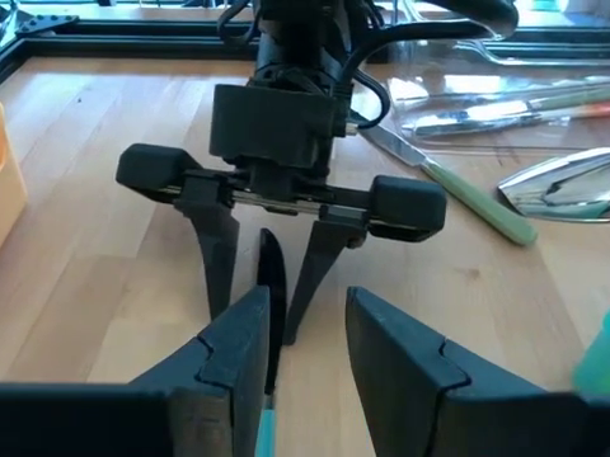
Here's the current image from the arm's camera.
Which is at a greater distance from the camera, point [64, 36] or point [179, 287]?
Point [64, 36]
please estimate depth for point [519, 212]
332 mm
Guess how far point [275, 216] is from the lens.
315 mm
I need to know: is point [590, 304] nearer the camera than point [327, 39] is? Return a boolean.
False
